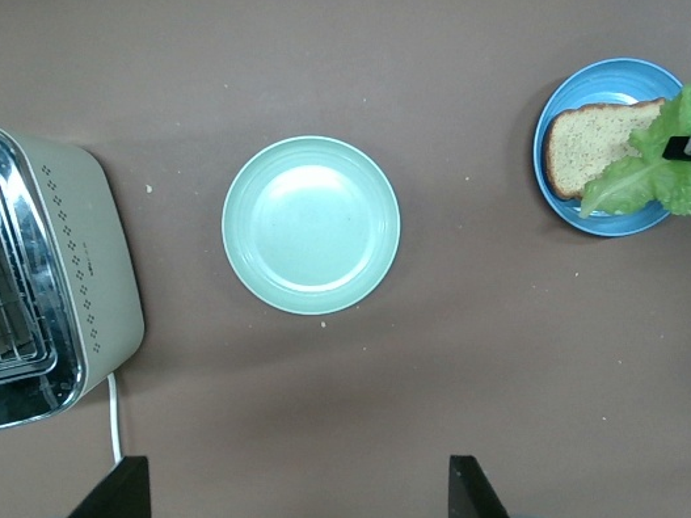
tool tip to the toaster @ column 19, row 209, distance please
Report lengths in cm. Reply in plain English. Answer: Distance from the claw tips to the toaster is estimated at 34.9 centimeters.
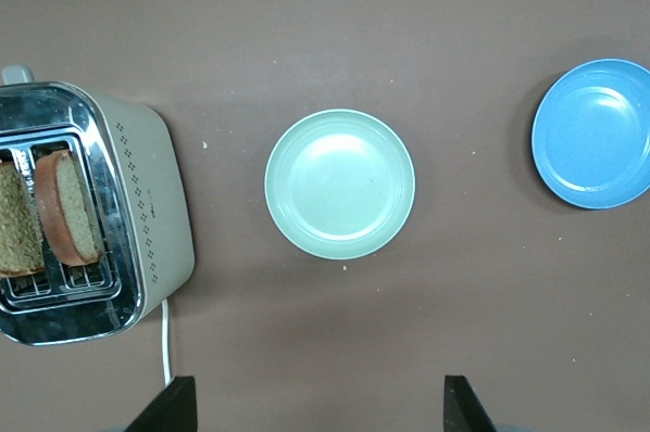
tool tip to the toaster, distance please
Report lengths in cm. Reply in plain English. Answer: Distance from the claw tips to the toaster is estimated at 35.5 centimeters.
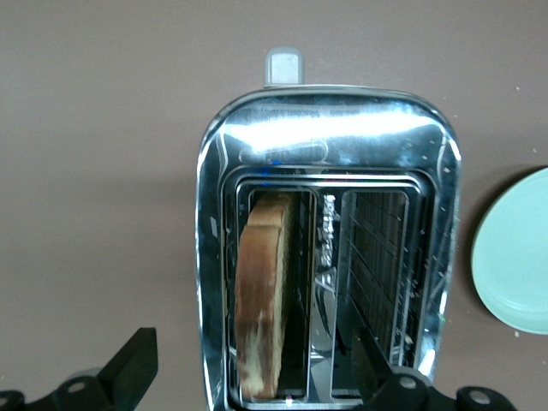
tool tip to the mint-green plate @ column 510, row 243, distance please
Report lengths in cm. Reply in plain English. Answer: Distance from the claw tips to the mint-green plate is estimated at 34.9 centimeters.
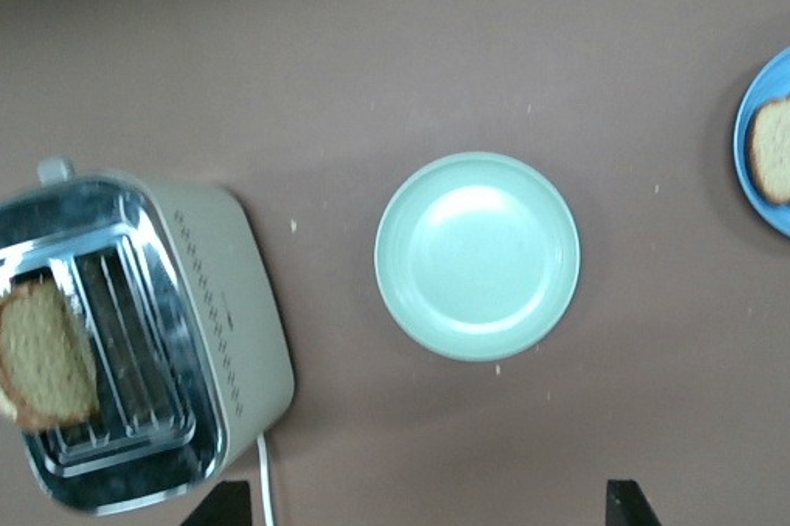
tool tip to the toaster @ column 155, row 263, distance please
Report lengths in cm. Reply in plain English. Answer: Distance from the claw tips to the toaster is estimated at 35.0 centimeters.
